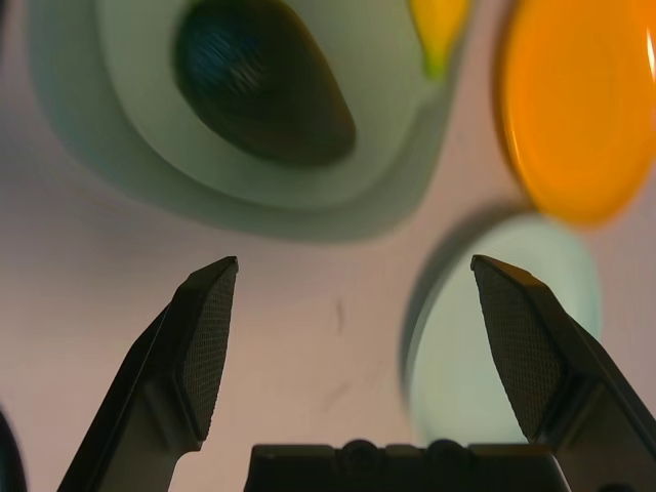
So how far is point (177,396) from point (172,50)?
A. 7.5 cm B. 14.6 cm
B.
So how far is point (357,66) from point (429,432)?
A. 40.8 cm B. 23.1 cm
B.
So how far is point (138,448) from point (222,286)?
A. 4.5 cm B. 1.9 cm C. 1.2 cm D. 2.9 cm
A.
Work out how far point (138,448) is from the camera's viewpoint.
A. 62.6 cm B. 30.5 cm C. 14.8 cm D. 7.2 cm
D.
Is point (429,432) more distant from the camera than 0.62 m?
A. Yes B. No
B.
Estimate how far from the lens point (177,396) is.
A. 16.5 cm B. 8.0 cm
B.
